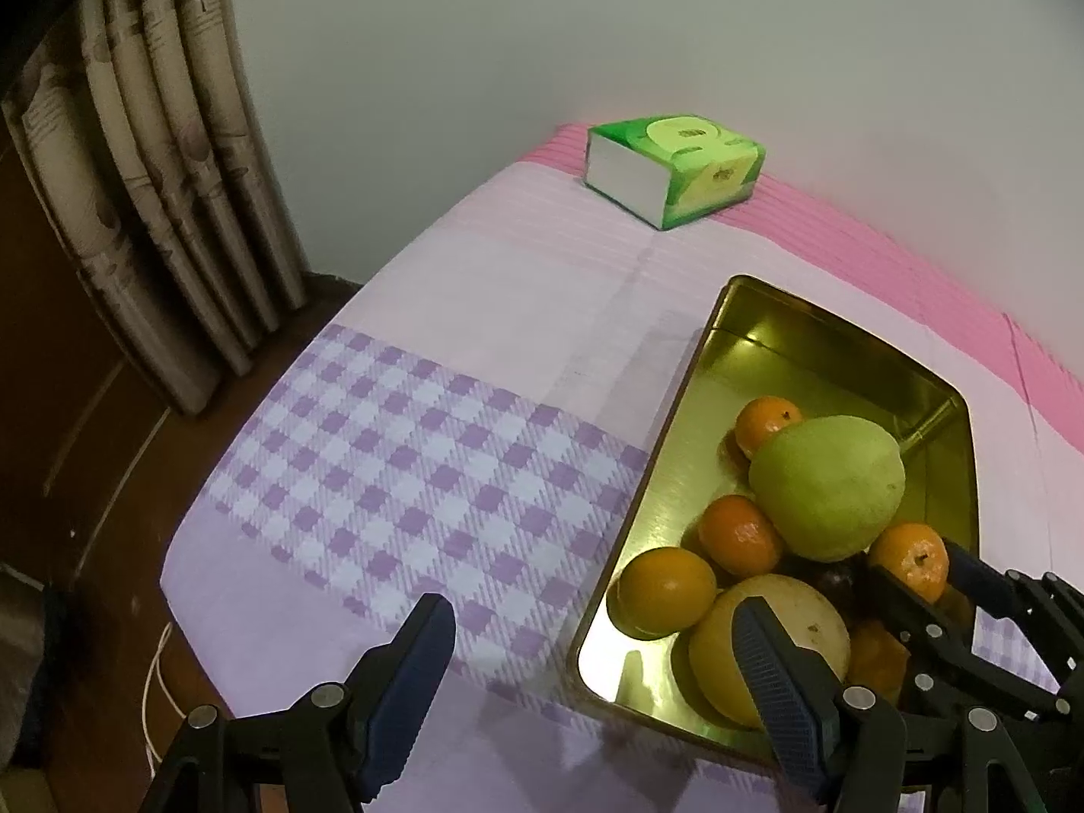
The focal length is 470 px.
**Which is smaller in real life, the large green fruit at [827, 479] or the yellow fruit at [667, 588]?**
The yellow fruit

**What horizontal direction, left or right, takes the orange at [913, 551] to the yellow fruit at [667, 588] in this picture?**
Left

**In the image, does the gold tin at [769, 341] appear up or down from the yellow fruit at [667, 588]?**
Up

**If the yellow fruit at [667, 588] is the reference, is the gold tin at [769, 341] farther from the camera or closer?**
Farther

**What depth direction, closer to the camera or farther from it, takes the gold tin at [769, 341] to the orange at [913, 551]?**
Closer

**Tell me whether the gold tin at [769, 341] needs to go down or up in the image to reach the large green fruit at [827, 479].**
Down

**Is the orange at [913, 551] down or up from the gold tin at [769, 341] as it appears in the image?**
Down

